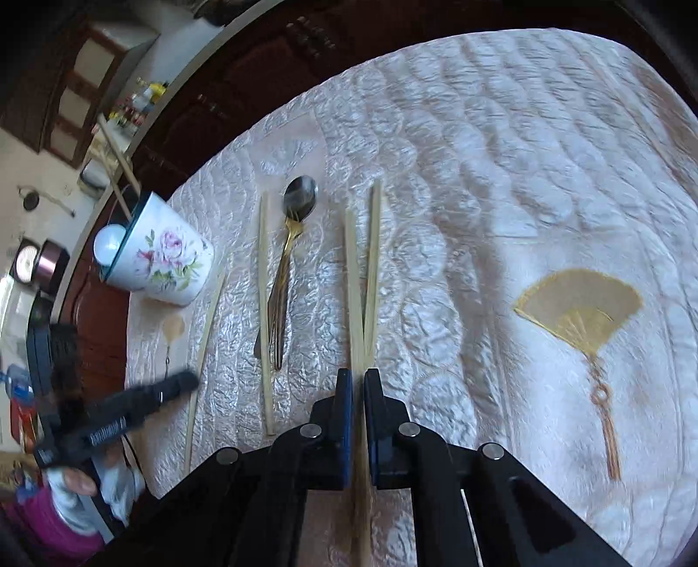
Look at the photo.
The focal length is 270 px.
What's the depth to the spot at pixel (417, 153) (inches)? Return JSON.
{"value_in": 6.9}
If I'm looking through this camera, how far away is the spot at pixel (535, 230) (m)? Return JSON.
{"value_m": 0.114}
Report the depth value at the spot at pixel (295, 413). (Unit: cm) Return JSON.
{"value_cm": 15.4}
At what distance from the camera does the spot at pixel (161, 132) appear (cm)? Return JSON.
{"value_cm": 68.5}
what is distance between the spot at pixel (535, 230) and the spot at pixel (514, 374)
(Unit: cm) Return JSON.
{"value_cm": 7.6}
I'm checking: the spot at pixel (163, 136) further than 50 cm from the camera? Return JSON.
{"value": true}
